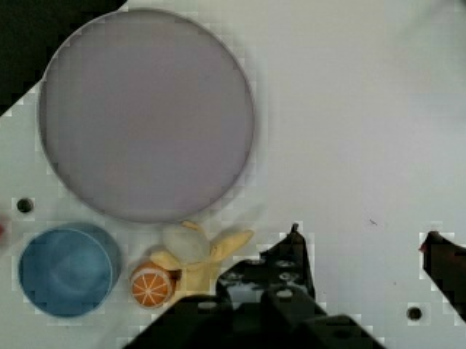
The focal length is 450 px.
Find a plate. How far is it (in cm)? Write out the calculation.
Pixel: (146, 112)
Edges: (38, 115), (254, 115)
Apparent size = 254 - 38 = 216 px
Real size ~ 24.3 cm
Depth = focal length * real size / apparent size = 450 * 24.3 / 216 = 50.6 cm
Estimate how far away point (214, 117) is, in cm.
53.2
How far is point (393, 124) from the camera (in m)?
0.534
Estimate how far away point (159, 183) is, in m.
0.527
